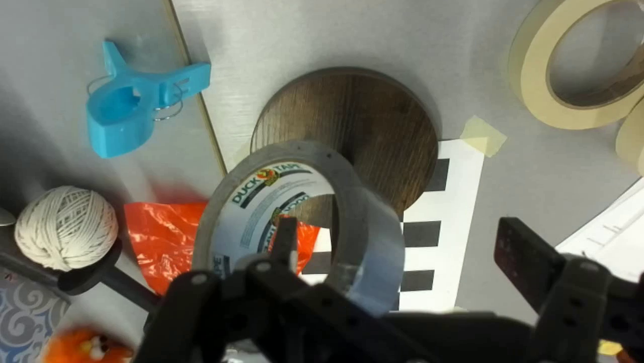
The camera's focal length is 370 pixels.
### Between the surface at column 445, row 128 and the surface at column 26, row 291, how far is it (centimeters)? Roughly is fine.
About 52 cm, straight-line.

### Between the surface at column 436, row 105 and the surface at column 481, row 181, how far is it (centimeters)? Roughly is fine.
About 10 cm, straight-line.

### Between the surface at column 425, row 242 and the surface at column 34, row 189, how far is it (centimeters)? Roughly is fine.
About 42 cm, straight-line.

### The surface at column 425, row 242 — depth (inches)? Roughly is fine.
Roughly 17 in.

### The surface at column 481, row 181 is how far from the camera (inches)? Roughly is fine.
14 in or so.

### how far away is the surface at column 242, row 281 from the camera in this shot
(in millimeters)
Roughly 114 mm from the viewpoint.

